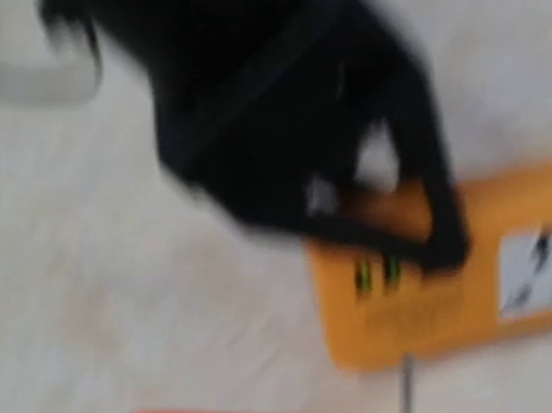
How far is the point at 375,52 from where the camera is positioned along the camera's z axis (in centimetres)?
22.7

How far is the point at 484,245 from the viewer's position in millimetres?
276

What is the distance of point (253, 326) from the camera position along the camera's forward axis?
0.328 m

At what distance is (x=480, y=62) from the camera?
1.350ft

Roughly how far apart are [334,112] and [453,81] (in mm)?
194

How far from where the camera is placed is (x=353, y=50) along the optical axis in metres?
0.216

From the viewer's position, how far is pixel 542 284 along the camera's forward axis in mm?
290

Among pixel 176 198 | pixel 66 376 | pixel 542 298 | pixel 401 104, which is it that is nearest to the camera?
pixel 401 104

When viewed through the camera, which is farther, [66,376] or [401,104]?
[66,376]

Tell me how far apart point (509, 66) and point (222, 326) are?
0.625ft

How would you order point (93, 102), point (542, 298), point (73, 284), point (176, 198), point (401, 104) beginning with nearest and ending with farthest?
point (401, 104), point (542, 298), point (73, 284), point (176, 198), point (93, 102)

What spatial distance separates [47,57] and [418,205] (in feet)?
0.811

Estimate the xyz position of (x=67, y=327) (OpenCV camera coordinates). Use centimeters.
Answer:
(-8.1, 4.6, 33.6)

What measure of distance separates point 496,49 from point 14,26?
0.257 meters

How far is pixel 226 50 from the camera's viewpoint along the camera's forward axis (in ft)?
0.734

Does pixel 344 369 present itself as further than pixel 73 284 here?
No

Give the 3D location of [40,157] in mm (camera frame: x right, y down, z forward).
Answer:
(-108, -23, 400)

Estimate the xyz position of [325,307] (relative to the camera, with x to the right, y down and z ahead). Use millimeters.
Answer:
(16, 32, 281)

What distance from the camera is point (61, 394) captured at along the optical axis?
31.7 cm

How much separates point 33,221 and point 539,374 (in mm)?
218

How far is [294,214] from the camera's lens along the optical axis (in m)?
0.242

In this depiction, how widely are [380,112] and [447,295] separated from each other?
8.2cm

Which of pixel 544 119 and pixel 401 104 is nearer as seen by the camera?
pixel 401 104
